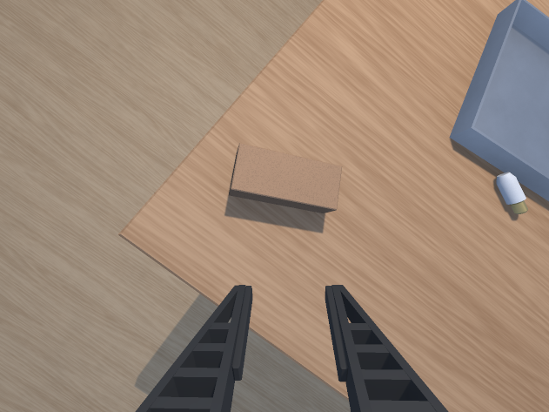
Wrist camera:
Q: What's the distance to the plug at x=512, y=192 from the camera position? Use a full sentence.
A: The camera is separated from the plug at x=512, y=192 by 30.6 cm.
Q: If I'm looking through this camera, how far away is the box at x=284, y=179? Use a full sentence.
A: Along the camera's viewing axis, the box at x=284, y=179 is 23.6 cm out.
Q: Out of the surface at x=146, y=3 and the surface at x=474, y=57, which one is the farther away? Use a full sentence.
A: Of the two, the surface at x=146, y=3 and the surface at x=474, y=57, the farther is the surface at x=146, y=3.
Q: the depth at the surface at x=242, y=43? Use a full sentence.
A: The distance between the lens and the surface at x=242, y=43 is 102.3 cm.
